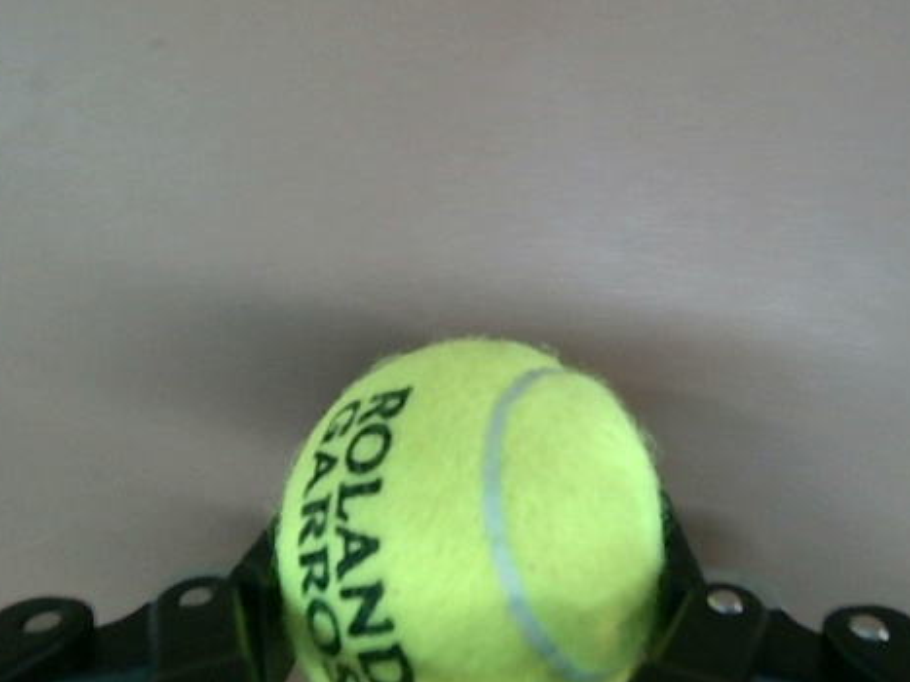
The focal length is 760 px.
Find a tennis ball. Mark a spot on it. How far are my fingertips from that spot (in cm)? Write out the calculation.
Where the fingertips would meet: pixel (487, 525), depth ≈ 16.4 cm
Tennis ball: pixel (468, 530), depth ≈ 11.1 cm
Forward = object depth - fingertip depth = 11.1 - 16.4 = -5.3 cm
Right of the fingertips ≈ 0.1 cm
Down from the fingertips ≈ -1.8 cm
Total distance = sqrt(forward^2 + right^2 + down^2) = sqrt((-5.3)^2 + 0.1^2 + (-1.8)^2) = 5.6 cm
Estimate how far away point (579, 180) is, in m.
0.18
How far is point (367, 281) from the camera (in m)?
0.18
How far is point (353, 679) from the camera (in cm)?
11.0
